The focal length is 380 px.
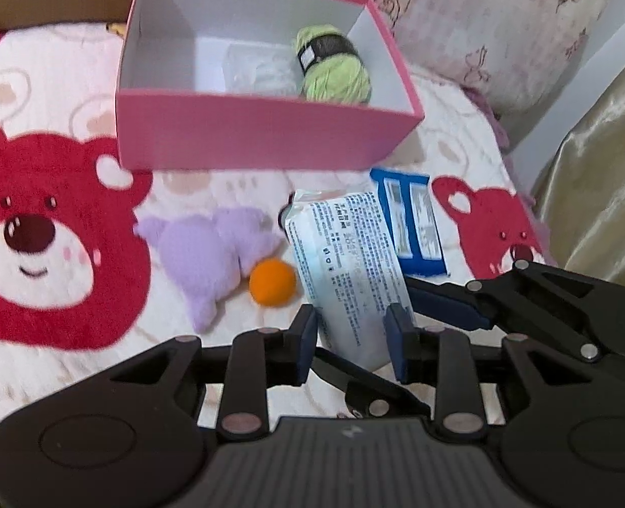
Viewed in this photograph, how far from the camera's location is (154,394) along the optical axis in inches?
2.71

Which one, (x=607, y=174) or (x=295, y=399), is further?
(x=607, y=174)

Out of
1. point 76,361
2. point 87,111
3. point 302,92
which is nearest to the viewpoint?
point 76,361

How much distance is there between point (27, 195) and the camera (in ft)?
0.906

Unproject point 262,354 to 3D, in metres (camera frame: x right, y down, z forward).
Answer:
(-0.013, 0.025, 0.092)

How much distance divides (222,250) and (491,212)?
0.377 meters

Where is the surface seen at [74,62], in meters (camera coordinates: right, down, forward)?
(-0.286, -0.212, 0.333)

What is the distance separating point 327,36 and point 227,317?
1.097 ft

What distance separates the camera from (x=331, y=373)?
0.146 metres

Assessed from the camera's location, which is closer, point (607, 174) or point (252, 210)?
point (252, 210)

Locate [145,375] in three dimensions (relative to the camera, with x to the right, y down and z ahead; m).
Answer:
(-0.042, 0.031, 0.085)

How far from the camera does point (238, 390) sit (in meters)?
0.074

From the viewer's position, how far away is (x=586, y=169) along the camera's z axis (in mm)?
653

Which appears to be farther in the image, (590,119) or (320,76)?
(590,119)

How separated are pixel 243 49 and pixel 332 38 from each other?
0.107 metres

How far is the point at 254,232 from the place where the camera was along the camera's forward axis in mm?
328

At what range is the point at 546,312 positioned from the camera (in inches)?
5.34

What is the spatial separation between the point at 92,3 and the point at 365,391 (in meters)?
0.498

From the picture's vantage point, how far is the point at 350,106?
0.310 metres

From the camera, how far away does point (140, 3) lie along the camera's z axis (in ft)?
1.021

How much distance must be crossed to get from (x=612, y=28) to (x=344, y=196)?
3.452 ft

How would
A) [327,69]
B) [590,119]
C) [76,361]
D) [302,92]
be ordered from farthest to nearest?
1. [590,119]
2. [302,92]
3. [327,69]
4. [76,361]

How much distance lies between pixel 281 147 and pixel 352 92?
11.8 cm
